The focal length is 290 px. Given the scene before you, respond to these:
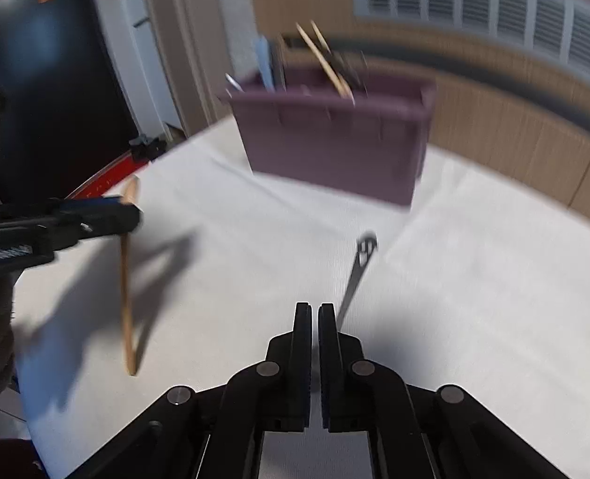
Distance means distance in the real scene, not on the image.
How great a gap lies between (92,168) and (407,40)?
1.887 m

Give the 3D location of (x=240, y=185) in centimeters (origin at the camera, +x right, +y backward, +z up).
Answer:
(-5.9, -30.4, 5.8)

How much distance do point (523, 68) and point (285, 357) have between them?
1.008 ft

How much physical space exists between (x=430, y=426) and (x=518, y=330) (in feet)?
0.505

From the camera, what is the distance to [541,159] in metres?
0.213

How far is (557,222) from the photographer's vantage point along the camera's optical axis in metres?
0.206

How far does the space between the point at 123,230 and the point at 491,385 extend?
0.250 m

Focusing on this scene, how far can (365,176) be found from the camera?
0.241 metres

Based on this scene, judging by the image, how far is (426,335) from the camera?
169mm

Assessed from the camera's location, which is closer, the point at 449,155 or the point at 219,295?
the point at 219,295

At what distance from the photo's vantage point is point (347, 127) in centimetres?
21.0

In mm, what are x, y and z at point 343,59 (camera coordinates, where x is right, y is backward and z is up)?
(62, -330, 243)

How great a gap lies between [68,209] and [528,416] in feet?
0.988

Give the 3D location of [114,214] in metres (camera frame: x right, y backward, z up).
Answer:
(-0.107, -0.147, 0.014)

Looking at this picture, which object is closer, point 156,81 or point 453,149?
point 453,149

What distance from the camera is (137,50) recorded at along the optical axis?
1.181 m

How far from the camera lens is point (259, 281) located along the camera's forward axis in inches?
8.59

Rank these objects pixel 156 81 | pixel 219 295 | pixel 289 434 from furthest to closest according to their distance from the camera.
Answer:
pixel 156 81 > pixel 219 295 > pixel 289 434

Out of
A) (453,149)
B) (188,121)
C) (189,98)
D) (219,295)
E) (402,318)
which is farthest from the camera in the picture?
(188,121)

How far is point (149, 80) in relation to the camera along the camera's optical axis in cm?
131.3

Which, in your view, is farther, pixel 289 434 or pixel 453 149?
pixel 453 149

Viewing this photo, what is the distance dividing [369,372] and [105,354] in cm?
21.7

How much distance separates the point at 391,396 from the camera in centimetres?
6.4
